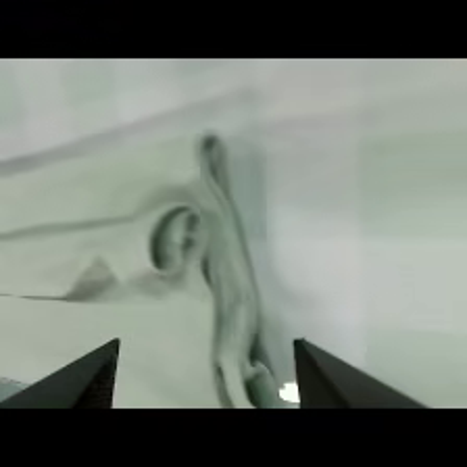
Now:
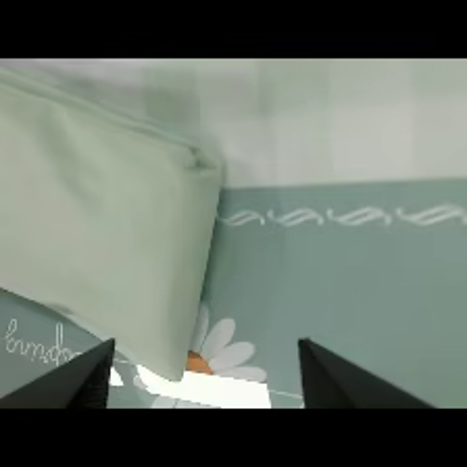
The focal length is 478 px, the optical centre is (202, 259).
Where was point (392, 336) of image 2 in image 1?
out of view
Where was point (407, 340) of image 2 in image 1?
out of view
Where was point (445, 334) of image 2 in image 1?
out of view
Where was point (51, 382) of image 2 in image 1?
on the gripper
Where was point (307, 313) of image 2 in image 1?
out of view
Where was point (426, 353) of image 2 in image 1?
out of view
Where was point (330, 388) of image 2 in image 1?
on the gripper
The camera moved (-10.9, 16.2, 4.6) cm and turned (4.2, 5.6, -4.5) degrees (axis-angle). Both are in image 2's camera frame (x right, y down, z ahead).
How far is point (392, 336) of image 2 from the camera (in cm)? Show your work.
In image 1: out of view, so can't triangulate
Estimated depth ≈ 25.6 cm
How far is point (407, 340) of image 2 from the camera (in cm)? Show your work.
In image 1: out of view, so can't triangulate
Estimated depth ≈ 25.2 cm
